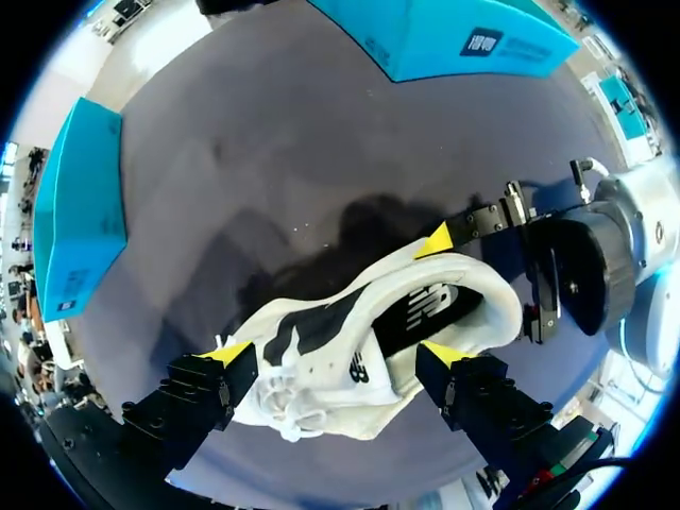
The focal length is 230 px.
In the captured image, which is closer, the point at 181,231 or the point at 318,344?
the point at 318,344

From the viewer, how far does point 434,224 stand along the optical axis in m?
0.202

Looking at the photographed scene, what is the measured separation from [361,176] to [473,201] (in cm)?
11.9

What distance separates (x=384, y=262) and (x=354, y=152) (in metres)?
0.111

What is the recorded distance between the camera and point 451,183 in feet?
0.648

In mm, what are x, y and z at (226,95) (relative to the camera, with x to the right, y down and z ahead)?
(-142, -211, 203)

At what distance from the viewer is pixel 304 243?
21.0 cm

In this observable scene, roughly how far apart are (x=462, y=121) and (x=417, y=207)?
0.127 metres

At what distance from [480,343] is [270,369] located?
143 millimetres

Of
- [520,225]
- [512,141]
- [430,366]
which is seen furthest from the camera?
[512,141]

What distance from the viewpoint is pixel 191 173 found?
0.694ft

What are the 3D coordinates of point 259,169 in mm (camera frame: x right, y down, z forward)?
(-80, -93, 207)

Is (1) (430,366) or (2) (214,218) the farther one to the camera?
(2) (214,218)

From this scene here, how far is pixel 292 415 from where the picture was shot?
0.125 metres

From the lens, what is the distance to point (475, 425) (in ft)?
0.151

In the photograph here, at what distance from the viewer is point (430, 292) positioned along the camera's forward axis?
0.572 feet

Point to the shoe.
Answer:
(352,361)

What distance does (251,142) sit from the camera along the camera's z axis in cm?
20.6
